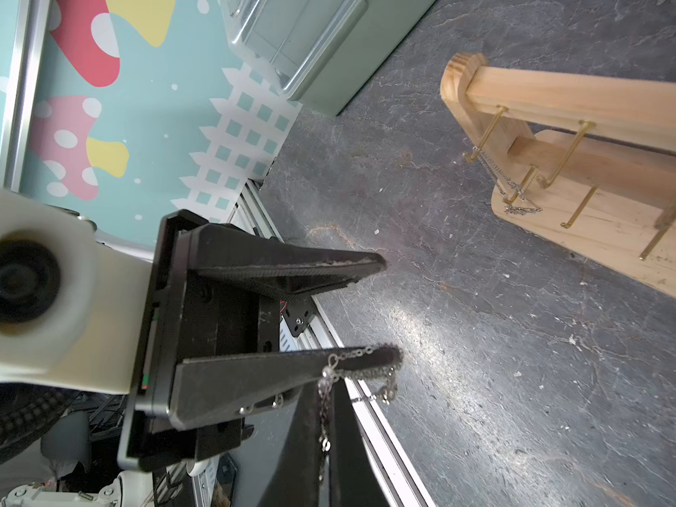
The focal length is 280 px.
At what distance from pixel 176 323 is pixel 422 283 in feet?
1.005

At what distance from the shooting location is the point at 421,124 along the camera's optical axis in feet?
1.308

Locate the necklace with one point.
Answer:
(354, 352)

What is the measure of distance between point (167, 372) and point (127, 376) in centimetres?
2.3

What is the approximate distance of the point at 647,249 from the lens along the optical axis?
0.610ft

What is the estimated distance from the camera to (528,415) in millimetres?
280

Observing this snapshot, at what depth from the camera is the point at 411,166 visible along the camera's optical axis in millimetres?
400

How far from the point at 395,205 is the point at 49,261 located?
38.0 centimetres

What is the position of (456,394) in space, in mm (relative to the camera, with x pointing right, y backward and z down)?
(128, -322, 143)

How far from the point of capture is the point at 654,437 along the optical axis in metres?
0.231

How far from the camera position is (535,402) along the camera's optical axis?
0.913ft

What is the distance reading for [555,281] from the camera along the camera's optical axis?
0.920ft

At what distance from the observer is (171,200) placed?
2.110ft

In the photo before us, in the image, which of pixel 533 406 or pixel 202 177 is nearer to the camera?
pixel 533 406

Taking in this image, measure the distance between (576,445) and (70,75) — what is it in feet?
2.597

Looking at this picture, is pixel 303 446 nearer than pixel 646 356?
Yes

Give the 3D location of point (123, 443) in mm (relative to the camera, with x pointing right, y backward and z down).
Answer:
(-84, -107, 69)

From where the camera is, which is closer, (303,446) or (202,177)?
(303,446)
